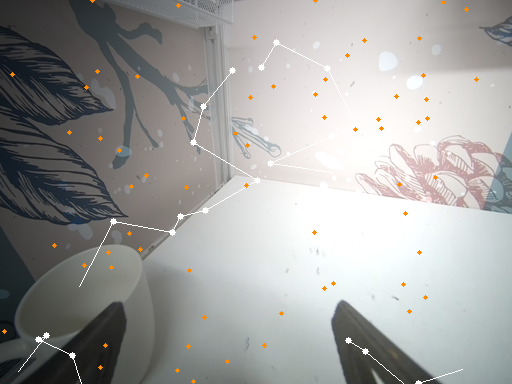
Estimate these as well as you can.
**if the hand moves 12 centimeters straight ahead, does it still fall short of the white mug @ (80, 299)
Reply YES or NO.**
NO

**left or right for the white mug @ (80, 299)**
left

